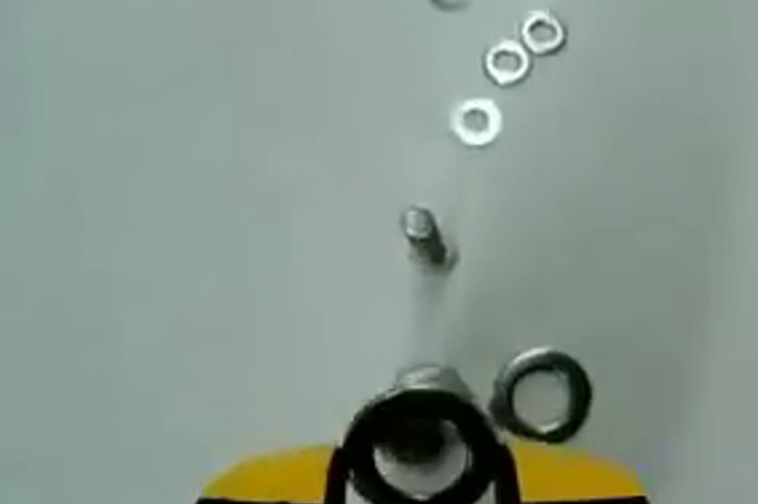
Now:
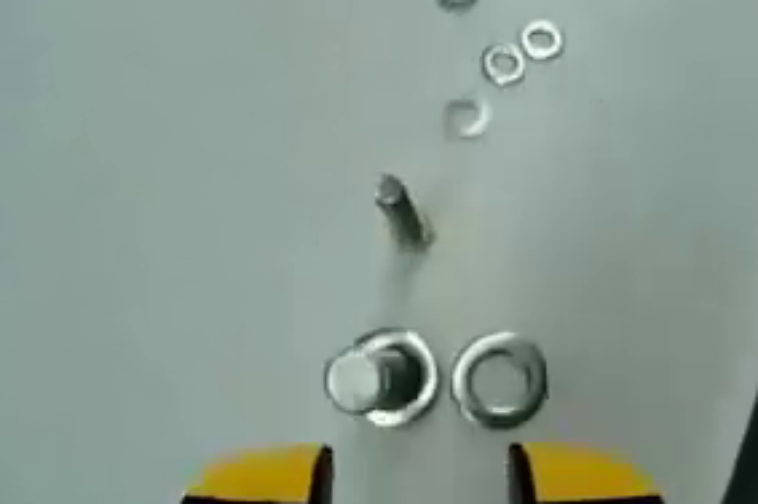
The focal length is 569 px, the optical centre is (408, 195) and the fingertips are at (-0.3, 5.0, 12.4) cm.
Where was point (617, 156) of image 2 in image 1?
[633, 150]
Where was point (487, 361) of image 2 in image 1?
[526, 378]
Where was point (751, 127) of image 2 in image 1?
out of view
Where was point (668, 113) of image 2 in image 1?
[679, 101]
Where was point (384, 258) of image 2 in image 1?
[410, 287]
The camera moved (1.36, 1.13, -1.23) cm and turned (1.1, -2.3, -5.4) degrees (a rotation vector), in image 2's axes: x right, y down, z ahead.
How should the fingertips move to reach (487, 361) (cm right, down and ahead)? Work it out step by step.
Match in image 1: (526, 378)
Lens distortion: small
Without the rotation = (526, 378) rotated by (-1.1, 2.3, 5.4) degrees = (532, 403)
Shift in x = 532 − 487 = 45 px
Pixels from centre = 532 − 408 = 124 px
Depth = (focal length × move right − pixels from centre × move ahead) / shift = (569 × 1.36 − 124 × (-1.23)) / 45 = (773.84 − (-152.52)) / 45 = 926.36 / 45 = 20.6 cm
Right of the camera ≈ 2.9 cm
Down from the camera ≈ 6.2 cm
From the fingertips = (right, down, depth) − fingertips = (2.9, 6.2, 20.6) − (-0.3, 5.0, 12.4) = (3.2, 1.2, 8.2) cm
Between the fingers? no
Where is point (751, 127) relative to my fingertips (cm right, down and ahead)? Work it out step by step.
Match in image 1: out of view, so can't triangulate
Estimated depth ≈ 22.1 cm
Right of the camera ≈ 15.4 cm
Down from the camera ≈ -3.1 cm
From the fingertips = (right, down, depth) − fingertips = (15.4, -3.1, 22.1) − (-0.3, 5.0, 12.4) = (15.7, -8.1, 9.7) cm
Between the fingers? no
